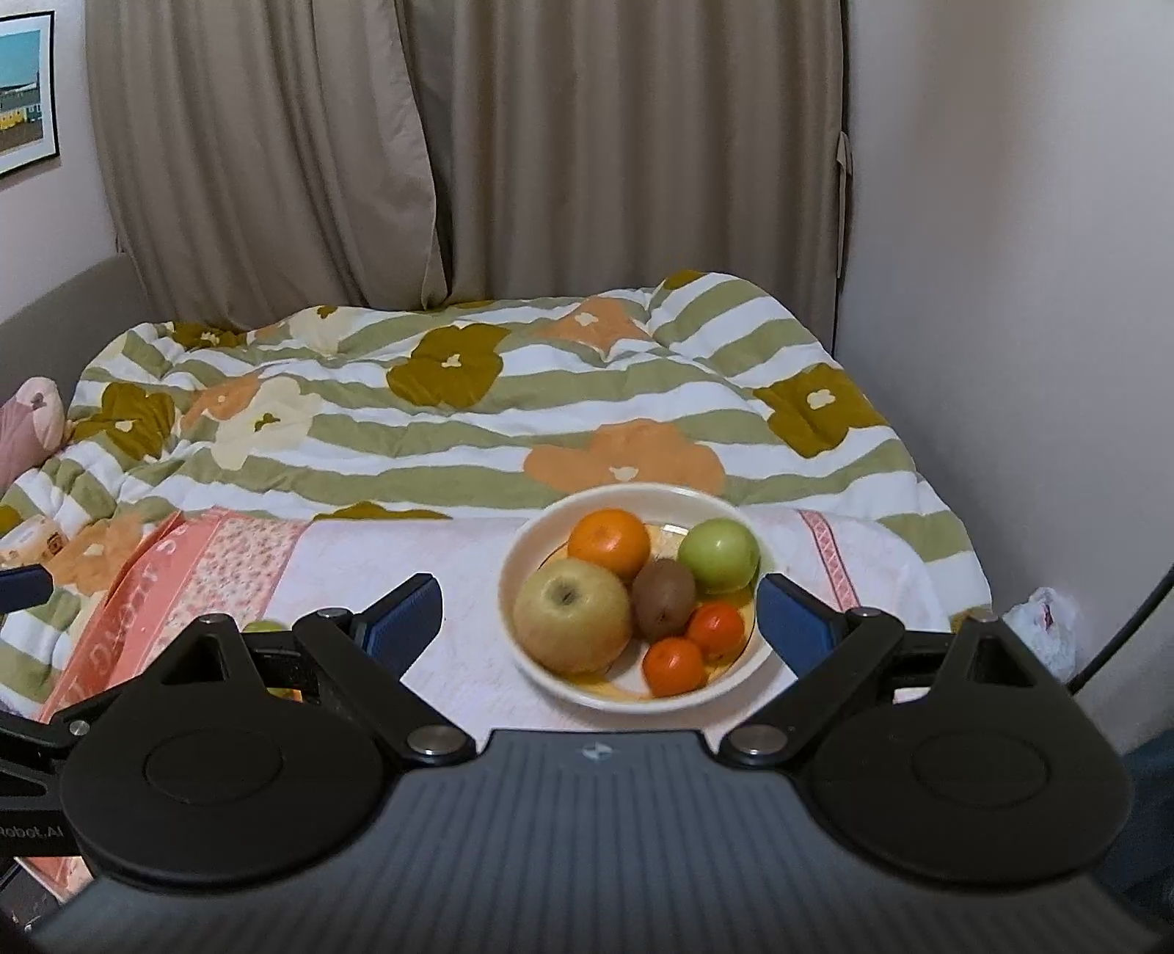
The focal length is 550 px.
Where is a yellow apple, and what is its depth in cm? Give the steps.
Position in the image: (573, 615)
Opposite edges: (522, 584), (623, 650)
Span in the image = sqrt((623 - 522)**2 + (650 - 584)**2) = 121 px
True span ~ 7.3 cm
Distance from the camera = focal length * true span / span in the image = 550 * 7.3 / 121 = 33.2 cm
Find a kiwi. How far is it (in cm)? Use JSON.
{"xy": [665, 596], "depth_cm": 31.6}
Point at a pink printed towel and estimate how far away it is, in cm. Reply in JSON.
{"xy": [147, 602], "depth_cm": 36.6}
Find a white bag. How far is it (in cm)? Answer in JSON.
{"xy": [1046, 632], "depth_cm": 56.1}
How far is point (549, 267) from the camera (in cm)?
136.2
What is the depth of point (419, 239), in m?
1.15
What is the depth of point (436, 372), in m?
1.03
